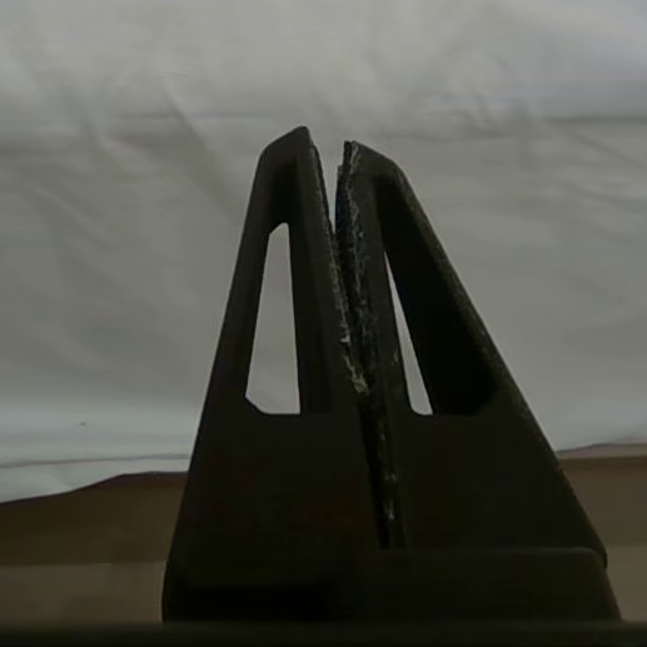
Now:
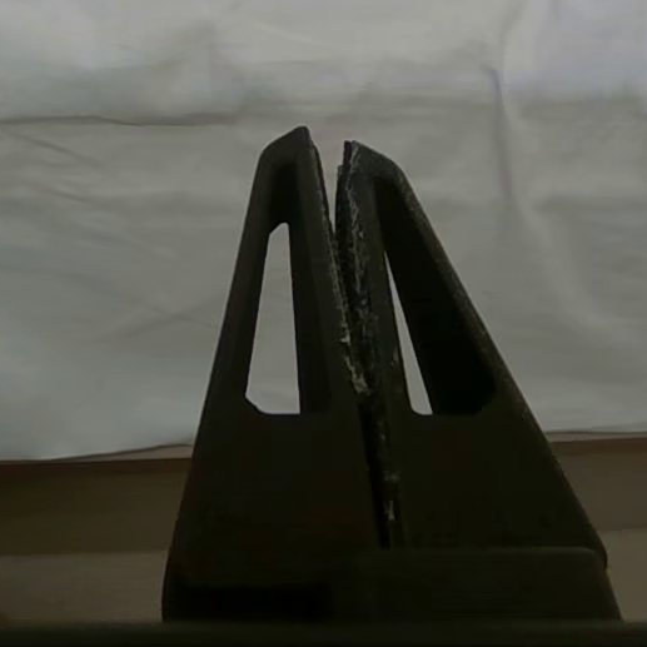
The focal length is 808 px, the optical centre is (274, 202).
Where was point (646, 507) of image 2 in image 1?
out of view
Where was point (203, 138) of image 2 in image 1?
out of view
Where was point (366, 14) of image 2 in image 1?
out of view
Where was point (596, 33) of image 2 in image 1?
out of view
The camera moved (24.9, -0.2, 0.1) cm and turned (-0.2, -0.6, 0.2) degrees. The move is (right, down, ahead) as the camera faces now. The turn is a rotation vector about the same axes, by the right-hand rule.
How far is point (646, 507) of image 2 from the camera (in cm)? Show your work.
Match in image 1: out of view, so can't triangulate
Estimated depth ≈ 72.6 cm
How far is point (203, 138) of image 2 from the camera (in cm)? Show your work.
Match in image 1: out of view, so can't triangulate
Estimated depth ≈ 35.3 cm
